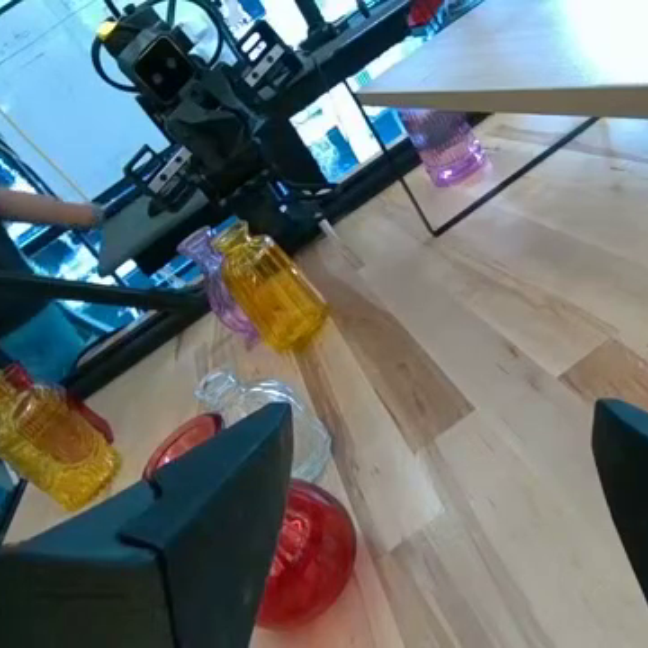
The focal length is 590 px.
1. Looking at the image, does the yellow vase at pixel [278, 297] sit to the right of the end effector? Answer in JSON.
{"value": false}
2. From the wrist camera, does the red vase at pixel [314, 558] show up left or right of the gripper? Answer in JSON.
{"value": "left"}
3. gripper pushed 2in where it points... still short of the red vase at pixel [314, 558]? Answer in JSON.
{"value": true}
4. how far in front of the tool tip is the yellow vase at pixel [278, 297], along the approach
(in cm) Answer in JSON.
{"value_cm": 38.5}
